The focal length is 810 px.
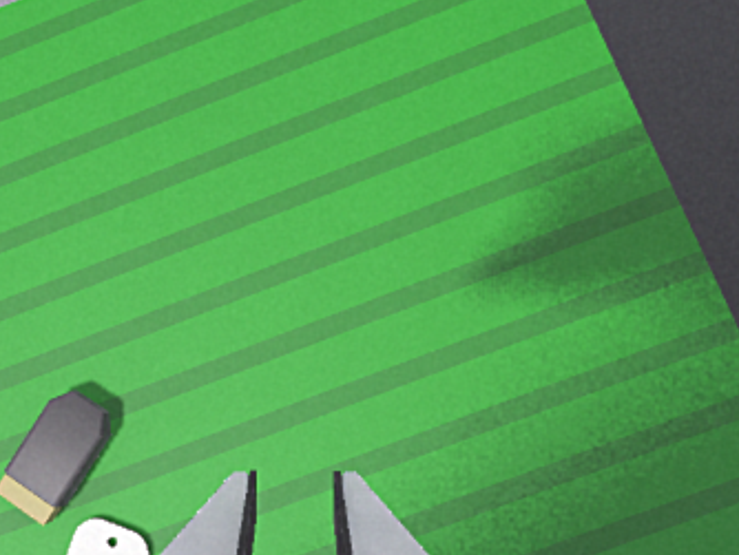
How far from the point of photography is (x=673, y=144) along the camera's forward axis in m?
0.959

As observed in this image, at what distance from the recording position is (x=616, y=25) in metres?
0.980

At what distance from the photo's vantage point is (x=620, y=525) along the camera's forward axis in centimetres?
25.4

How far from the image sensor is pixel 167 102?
27.5 centimetres

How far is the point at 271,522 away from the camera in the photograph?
0.837ft

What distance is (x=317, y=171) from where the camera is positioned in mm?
271

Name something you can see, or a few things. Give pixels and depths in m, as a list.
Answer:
- plug (56, 456): 0.248 m

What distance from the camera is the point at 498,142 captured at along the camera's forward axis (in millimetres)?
271
